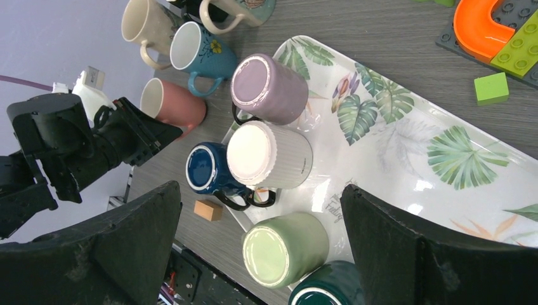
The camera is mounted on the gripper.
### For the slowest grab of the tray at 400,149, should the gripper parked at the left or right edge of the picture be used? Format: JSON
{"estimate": "left"}

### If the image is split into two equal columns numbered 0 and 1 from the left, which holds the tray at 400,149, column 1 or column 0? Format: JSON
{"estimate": "column 1"}

